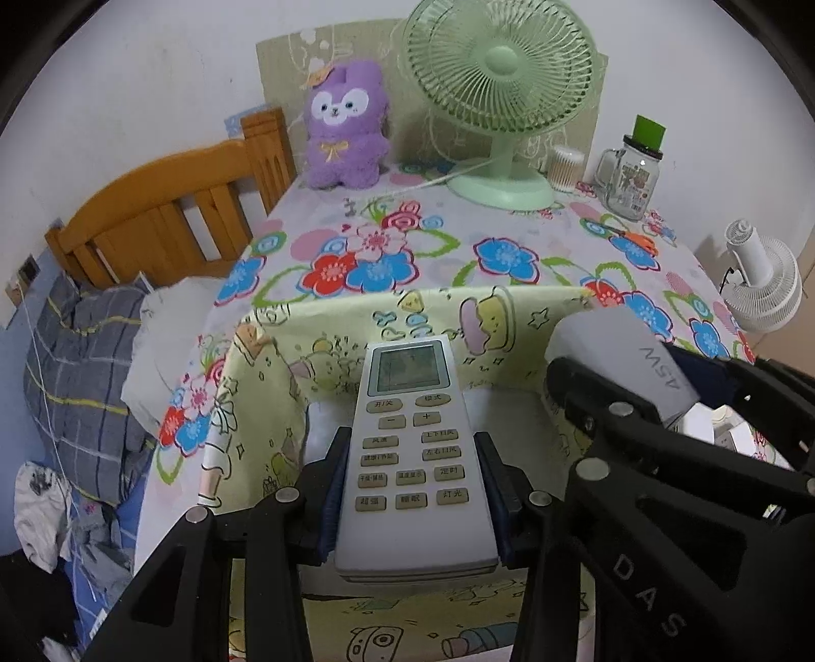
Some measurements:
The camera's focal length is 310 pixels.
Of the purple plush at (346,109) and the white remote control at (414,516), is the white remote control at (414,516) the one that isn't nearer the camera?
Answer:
No
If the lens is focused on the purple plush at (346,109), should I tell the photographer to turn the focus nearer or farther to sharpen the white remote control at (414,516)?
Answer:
Nearer
